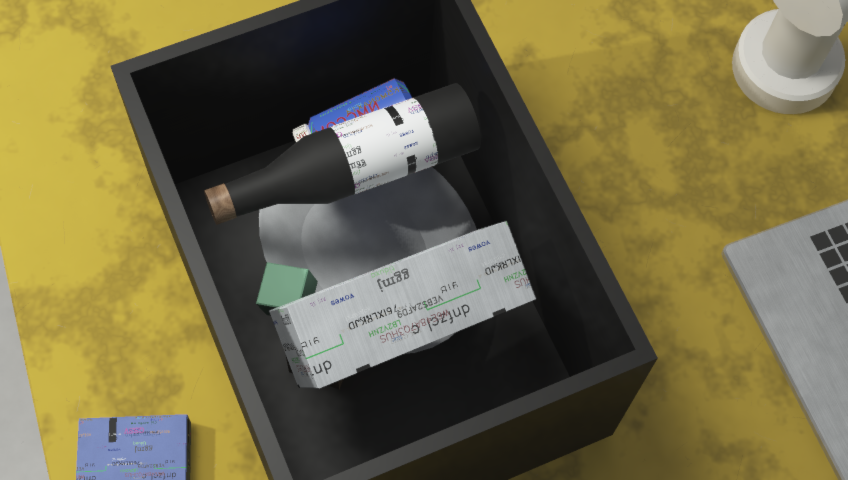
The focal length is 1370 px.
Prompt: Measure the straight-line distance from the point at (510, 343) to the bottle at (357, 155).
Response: 25.8 centimetres.

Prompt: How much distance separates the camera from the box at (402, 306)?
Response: 108.4 centimetres.

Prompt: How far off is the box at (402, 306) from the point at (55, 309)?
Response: 37.5 centimetres.

